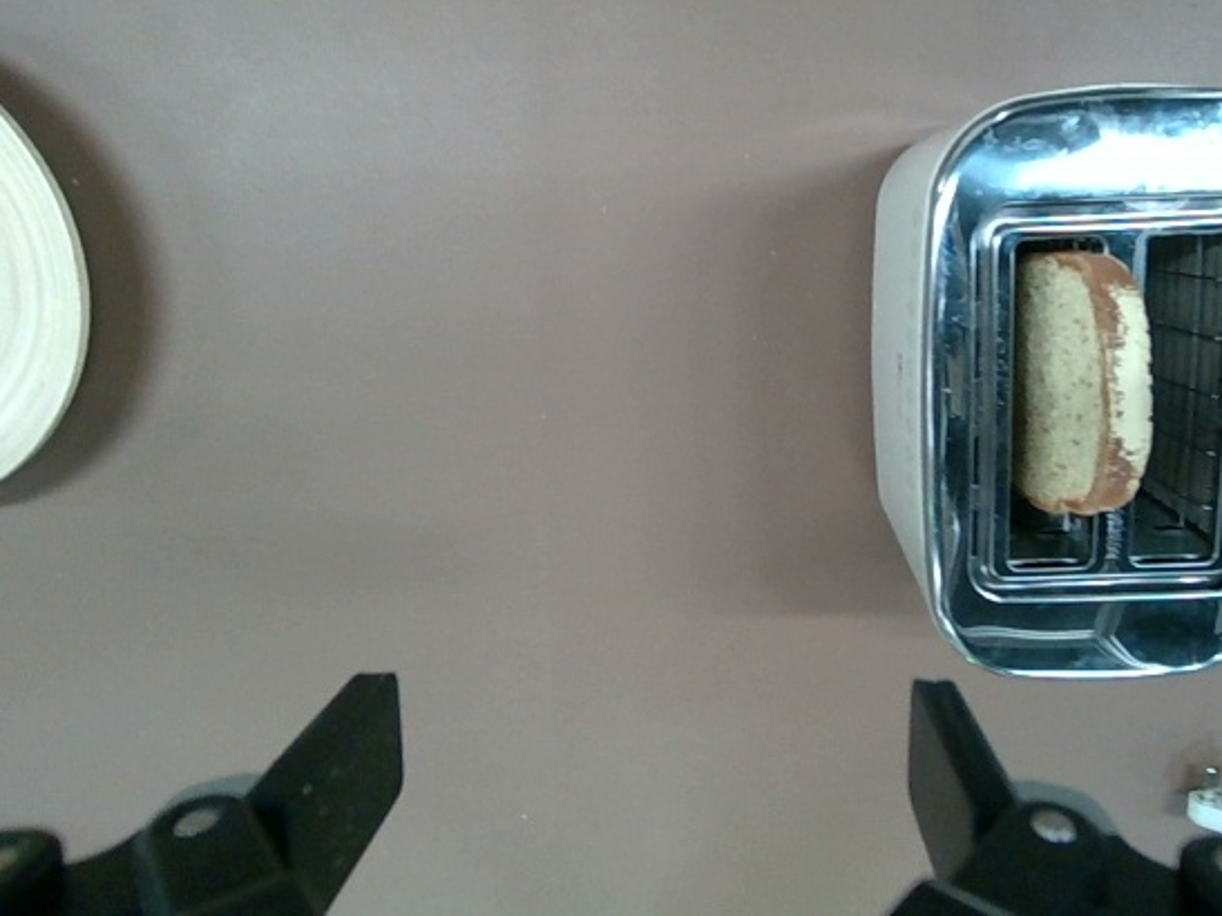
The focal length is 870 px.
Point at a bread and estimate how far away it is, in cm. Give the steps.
Pixel: (1084, 380)
Edge pixels: (1082, 251), (1082, 514)
Size in pixels = 514 − 251 = 263 px
Physical size ≈ 10.4 cm
Depth = focal length × physical size / size in pixels = 870 × 10.4 / 263 = 34.4 cm
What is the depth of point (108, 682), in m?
0.587
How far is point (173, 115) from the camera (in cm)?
52.1
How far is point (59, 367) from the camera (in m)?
0.510
